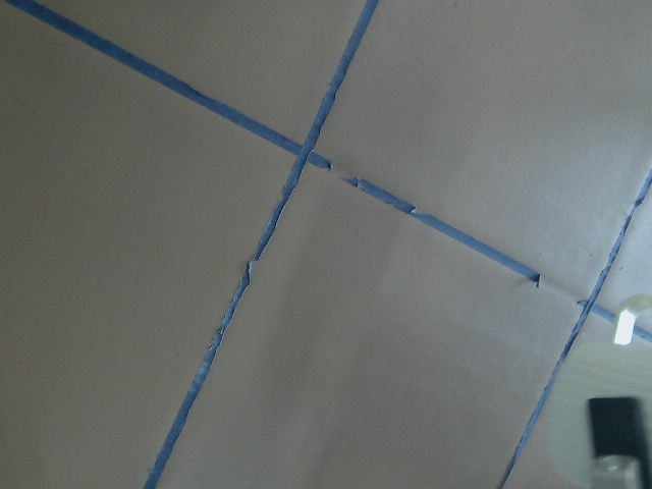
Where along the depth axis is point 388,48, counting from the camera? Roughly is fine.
~17 inches
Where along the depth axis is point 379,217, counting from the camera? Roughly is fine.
~18 inches
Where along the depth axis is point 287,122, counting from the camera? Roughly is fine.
~16 inches
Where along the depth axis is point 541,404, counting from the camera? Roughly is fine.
~22 inches
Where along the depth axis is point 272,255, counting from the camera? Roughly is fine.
~17 inches
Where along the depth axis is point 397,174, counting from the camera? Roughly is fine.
~18 inches
